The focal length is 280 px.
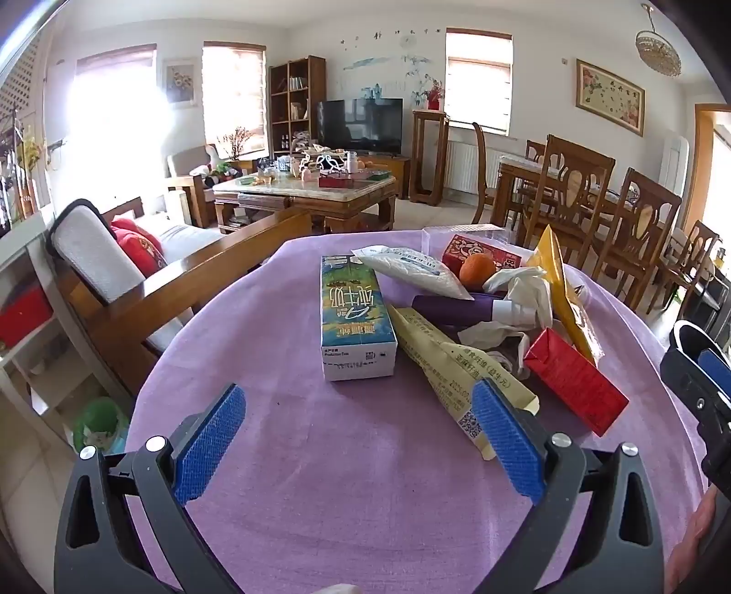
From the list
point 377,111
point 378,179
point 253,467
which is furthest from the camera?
point 377,111

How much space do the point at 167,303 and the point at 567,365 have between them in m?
0.84

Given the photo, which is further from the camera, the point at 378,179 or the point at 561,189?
the point at 378,179

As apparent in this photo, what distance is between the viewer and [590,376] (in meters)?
0.14

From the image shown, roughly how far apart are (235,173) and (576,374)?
11.023 feet

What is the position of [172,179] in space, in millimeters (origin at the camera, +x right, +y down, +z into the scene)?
(-2053, -1386, 2369)

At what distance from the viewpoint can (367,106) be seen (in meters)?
2.93

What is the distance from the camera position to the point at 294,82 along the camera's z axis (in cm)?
302.3

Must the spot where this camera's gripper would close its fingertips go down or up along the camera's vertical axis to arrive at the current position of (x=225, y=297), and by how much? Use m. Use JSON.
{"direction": "up", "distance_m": 0.044}

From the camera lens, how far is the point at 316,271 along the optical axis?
1.066ft

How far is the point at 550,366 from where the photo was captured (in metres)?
0.16

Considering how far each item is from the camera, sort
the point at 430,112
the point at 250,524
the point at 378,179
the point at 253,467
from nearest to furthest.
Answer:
the point at 250,524, the point at 253,467, the point at 378,179, the point at 430,112

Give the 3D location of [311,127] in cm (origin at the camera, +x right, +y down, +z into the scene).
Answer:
(-66.6, -250.3, 335.2)

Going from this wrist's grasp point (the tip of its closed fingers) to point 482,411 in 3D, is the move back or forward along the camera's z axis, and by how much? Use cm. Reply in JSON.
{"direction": "back", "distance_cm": 3.2}

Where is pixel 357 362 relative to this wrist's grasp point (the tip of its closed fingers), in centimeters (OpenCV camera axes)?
(-0.1, 0.4, 6.0)

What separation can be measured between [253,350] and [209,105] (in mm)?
3926

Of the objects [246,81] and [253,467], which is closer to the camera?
[253,467]

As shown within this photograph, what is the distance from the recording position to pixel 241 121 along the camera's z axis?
307.6 cm

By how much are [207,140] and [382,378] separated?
3.87 m

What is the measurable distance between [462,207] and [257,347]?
3.30 meters

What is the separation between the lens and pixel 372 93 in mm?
3012

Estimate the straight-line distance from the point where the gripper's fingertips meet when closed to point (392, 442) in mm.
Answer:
66

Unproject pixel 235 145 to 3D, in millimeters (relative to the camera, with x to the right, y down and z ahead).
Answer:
(-1636, -2122, 3045)

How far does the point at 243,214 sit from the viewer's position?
219.6 cm

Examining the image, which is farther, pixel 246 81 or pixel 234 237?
pixel 246 81

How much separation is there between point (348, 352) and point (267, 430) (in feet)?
0.25

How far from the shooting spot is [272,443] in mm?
159
